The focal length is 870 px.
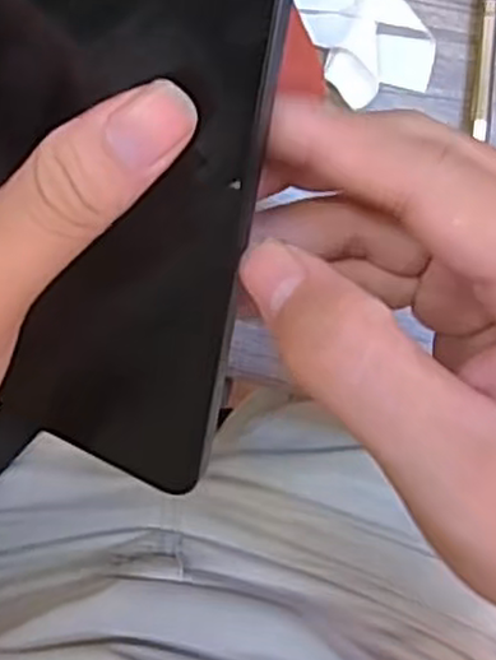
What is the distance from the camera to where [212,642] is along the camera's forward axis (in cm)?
40.1

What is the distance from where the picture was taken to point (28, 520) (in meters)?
0.463

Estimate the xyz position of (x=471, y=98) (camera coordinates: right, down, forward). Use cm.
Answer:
(8.6, -9.0, 32.7)

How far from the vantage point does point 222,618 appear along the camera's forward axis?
0.412 meters

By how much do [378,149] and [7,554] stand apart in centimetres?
34.1

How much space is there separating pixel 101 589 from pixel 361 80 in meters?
0.250

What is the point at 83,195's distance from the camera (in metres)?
0.185

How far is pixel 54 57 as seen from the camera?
23.2cm

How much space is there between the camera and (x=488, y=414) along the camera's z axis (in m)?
0.185

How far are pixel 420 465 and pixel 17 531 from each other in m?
0.327

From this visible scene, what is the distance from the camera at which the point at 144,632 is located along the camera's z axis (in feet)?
1.295

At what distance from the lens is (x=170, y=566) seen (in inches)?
17.05

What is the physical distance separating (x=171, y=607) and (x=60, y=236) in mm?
262

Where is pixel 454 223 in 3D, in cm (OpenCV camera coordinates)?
(4.4, -2.3, 18.4)

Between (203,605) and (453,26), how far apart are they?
0.273 m

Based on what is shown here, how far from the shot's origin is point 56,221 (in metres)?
0.185

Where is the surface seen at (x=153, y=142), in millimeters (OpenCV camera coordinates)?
(-21, -41, 184)
